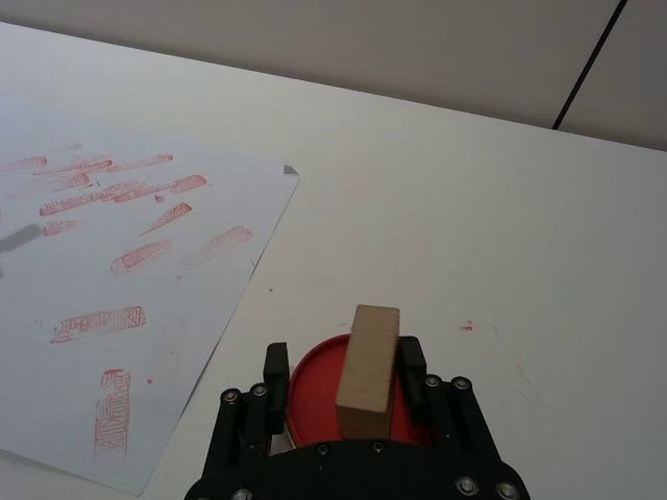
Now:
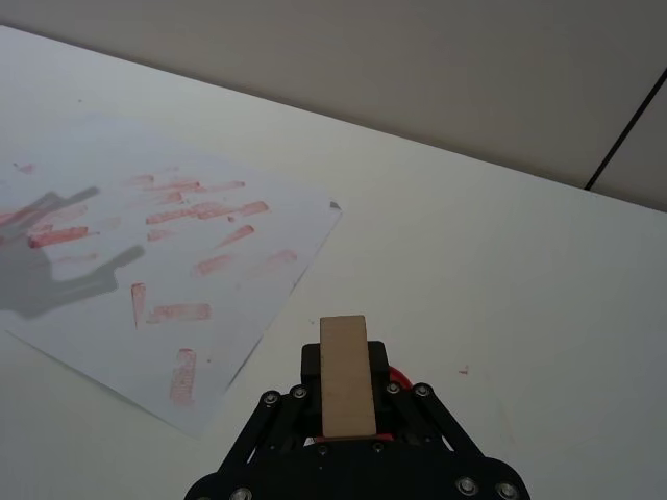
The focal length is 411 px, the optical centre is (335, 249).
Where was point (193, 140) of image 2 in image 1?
[98, 113]
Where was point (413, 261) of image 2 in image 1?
[394, 222]
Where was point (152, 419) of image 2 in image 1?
[70, 480]
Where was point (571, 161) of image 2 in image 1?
[537, 103]
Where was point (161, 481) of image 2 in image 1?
out of view
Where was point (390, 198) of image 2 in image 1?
[353, 156]
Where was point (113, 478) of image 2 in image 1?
out of view
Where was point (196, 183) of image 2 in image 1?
[107, 161]
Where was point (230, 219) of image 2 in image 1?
[158, 198]
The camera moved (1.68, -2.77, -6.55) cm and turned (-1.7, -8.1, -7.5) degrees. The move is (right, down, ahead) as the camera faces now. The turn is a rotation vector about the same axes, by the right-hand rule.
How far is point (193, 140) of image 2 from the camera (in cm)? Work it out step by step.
Match in image 1: (98, 113)
Lens distortion: small
With the camera's turn undone = (98, 113) rotated by (1.7, 8.1, 7.5) degrees = (187, 84)
Disparity in y = 84 − 140 = -56 px
Pixels from centre = 84 − 249 = -165 px
Depth = (focal length × move down − pixels from centre × move ahead) / disparity = (411 × (-2.77) − (-165) × (-6.55)) / (-56) = (-1138.47 − 1080.75) / (-56) = -2219.22 / (-56) = 39.6 cm
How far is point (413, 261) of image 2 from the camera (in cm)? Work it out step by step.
Match in image 1: (394, 222)
Lens distortion: small
With the camera's turn undone = (394, 222) rotated by (1.7, 8.1, 7.5) degrees = (459, 221)
Disparity in x = 459 − 413 = 46 px
Pixels from centre = 459 − 335 = 124 px
Depth = (focal length × move right − pixels from centre × move ahead) / disparity = (411 × 1.68 − 124 × (-6.55)) / 46 = (690.48 − (-812.2)) / 46 = 1502.68 / 46 = 32.7 cm
